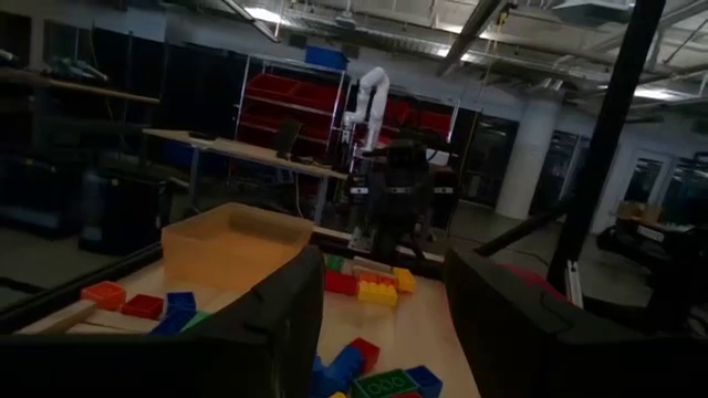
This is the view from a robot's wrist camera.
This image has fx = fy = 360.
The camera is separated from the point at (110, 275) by 475 millimeters.
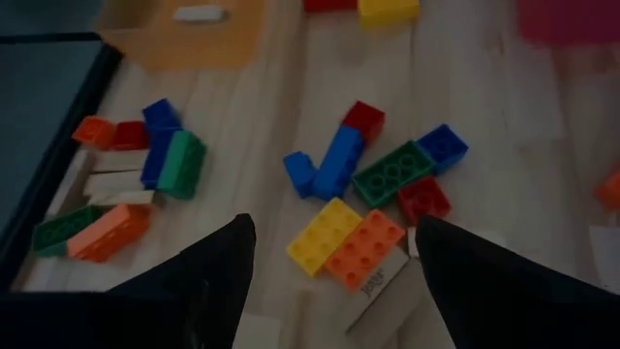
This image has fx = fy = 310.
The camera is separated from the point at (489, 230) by 249 millimeters.
